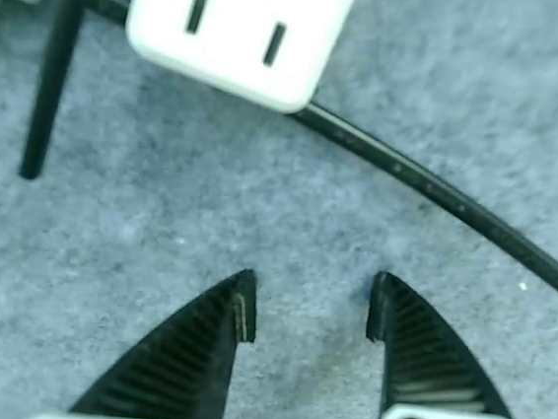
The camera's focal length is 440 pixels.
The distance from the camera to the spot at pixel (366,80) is 12 cm.
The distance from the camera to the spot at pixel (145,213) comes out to 14 cm.
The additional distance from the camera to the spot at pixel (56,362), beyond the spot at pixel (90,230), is 3 cm.
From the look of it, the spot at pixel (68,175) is 14 cm from the camera.
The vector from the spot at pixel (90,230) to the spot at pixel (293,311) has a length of 7 cm.
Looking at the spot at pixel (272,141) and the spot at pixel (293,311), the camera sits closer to the spot at pixel (272,141).
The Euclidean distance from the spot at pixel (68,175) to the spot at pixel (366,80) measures 9 cm.
